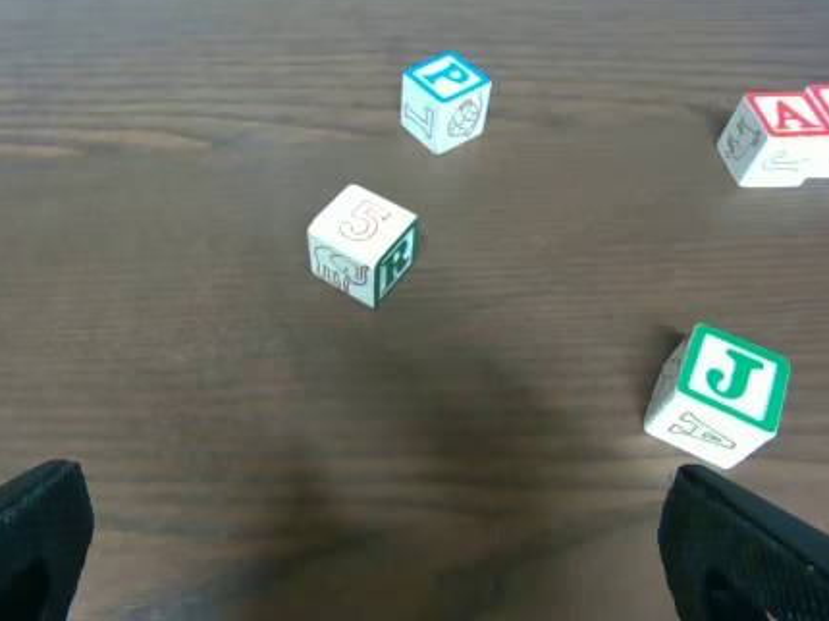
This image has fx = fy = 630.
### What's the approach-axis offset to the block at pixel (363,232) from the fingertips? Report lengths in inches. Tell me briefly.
5.5 inches ahead.

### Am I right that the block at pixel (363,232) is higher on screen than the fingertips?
Yes.

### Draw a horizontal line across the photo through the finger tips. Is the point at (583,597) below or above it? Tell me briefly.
In the photo, the point at (583,597) is below the finger tips.

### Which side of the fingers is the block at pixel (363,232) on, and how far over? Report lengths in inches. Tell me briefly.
For the block at pixel (363,232): 0.1 inches to the left.

